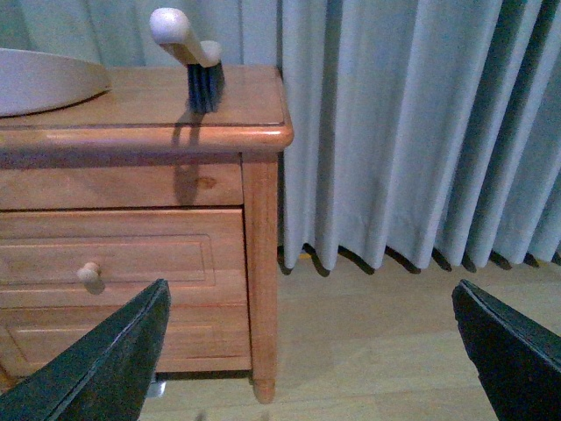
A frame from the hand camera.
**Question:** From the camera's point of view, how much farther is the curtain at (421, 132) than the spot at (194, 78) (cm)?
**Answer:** 35.4

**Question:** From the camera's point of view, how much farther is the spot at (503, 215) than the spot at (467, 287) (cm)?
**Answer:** 81.8

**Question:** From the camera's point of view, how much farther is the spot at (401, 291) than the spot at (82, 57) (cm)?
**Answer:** 26.9

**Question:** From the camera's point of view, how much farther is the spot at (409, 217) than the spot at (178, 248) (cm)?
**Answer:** 45.2

